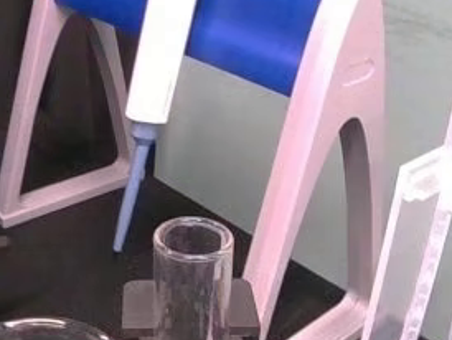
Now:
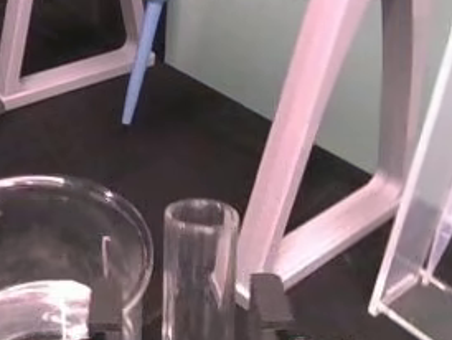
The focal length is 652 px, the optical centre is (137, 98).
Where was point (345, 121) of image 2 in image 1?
[328, 224]
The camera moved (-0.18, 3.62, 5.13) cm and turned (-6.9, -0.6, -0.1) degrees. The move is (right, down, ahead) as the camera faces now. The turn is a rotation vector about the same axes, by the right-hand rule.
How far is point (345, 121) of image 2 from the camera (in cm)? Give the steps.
Same point in image 1: (328, 224)
Lens distortion: small
Without the rotation = (328, 224) rotated by (6.9, 0.6, 0.1) degrees = (332, 145)
Disparity in y = 145 - 121 = 24 px
Pixels from centre = 145 - 98 = 47 px
Depth = (focal length * move down - pixels from centre * move ahead) / disparity = (652 * 3.62 - 47 * 5.13) / 24 = (2360.24 - 241.11) / 24 = 2119.13 / 24 = 88.3 cm
